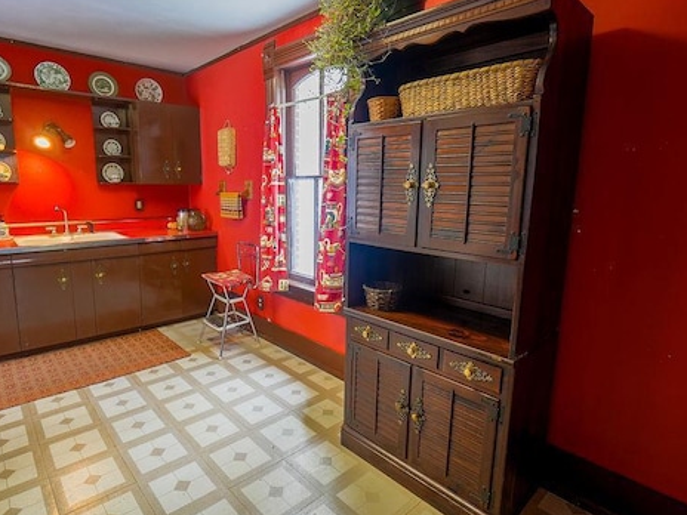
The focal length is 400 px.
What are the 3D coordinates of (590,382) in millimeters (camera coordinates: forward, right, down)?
(1893, 1092, 560)

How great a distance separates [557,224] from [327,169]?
4.50 feet

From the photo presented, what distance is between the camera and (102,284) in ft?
11.2

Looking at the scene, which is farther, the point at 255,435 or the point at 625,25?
the point at 255,435

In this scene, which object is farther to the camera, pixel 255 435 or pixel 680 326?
pixel 255 435

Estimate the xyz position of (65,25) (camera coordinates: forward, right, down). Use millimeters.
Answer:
(2941, -2202, -1831)

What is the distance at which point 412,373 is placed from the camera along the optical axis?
1.89 metres

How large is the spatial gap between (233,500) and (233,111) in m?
3.17

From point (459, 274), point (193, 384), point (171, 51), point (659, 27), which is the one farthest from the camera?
point (171, 51)

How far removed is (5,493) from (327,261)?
203 centimetres

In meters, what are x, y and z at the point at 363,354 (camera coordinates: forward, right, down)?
(2.11, 0.09, 0.51)

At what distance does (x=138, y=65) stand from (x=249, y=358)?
3231 mm

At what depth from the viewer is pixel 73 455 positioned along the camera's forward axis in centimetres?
204

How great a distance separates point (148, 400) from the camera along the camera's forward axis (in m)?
2.59

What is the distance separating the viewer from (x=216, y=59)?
3796 millimetres

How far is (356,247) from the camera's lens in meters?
2.16

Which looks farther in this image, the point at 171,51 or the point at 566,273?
the point at 171,51

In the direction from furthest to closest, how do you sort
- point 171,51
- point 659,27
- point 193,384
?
point 171,51, point 193,384, point 659,27

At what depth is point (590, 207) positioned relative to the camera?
1.80 m

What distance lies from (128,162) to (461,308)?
3.63 meters

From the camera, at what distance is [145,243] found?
3.61 m

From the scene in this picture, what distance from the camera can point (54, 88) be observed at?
3398 mm

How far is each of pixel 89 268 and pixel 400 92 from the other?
3005mm
